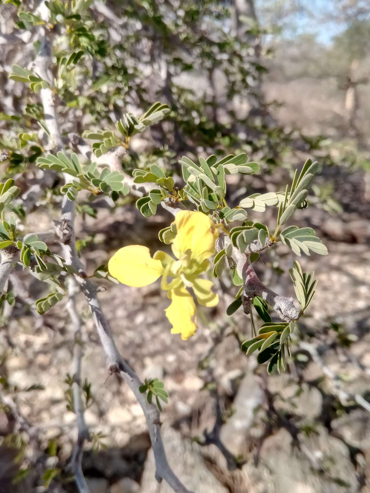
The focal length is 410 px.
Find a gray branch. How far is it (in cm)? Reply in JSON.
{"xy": [256, 284], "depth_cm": 13.4}
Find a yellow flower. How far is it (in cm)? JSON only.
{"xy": [178, 269], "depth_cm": 14.7}
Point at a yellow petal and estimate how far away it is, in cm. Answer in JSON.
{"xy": [135, 266], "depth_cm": 14.7}
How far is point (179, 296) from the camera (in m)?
0.146
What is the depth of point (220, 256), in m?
0.143
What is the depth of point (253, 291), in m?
0.134
